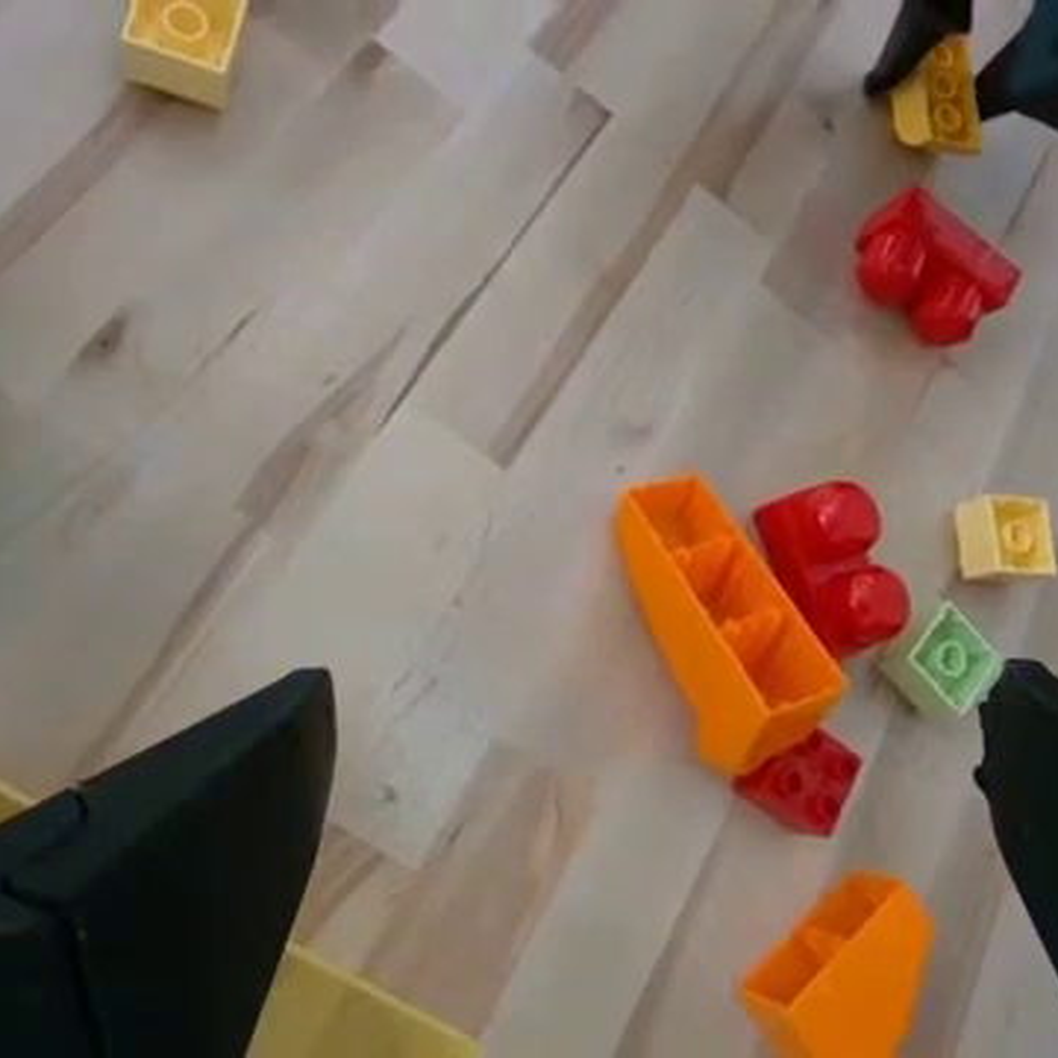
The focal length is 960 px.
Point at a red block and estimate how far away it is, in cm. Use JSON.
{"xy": [803, 780], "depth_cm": 32.4}
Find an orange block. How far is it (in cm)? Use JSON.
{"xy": [750, 662], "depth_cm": 30.4}
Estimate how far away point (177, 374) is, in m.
0.300
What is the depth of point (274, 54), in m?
0.335
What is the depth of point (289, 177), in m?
0.327
